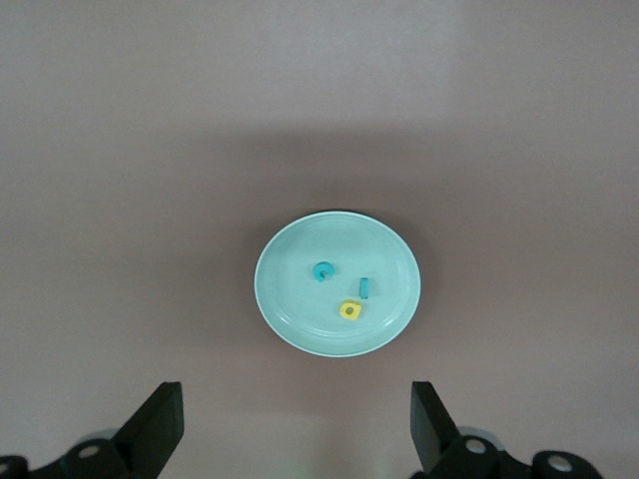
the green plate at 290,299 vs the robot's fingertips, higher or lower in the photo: Higher.
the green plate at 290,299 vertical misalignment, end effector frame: 38 millimetres down.
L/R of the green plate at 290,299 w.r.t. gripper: Left.
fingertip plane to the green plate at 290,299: 326 millimetres.
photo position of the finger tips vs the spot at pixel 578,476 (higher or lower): Higher.
